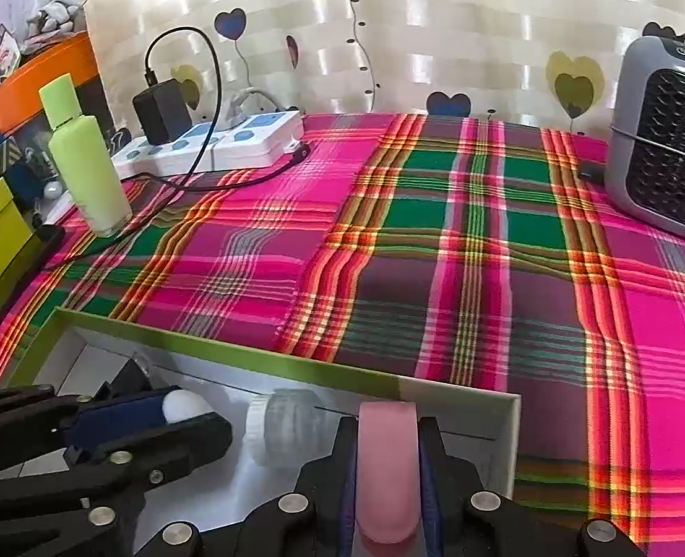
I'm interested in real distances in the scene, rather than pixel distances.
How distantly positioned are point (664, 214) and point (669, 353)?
10.7 centimetres

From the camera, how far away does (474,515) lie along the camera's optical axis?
0.064m

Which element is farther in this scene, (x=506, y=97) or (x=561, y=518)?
(x=506, y=97)

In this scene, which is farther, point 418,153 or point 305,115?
point 305,115

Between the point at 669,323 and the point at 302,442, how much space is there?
19.0 cm

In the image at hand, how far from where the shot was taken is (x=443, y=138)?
31.5 cm

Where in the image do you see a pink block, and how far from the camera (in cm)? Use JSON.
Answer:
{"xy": [388, 470], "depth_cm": 9.4}

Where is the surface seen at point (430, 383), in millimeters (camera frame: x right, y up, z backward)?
(27, -32, -110)

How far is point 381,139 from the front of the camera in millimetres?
327

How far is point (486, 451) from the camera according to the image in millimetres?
120

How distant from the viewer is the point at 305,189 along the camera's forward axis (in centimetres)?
27.7

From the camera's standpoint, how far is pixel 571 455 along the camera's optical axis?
4.46 inches

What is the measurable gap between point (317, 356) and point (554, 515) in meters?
0.120

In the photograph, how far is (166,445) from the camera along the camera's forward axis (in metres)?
0.108

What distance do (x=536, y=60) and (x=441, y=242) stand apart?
0.921 ft

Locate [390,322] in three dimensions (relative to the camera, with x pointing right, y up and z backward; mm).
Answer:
(22, -20, -176)

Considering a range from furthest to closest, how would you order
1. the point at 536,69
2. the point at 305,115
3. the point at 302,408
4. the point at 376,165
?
the point at 305,115 → the point at 536,69 → the point at 376,165 → the point at 302,408

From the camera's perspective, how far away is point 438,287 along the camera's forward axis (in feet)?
0.609
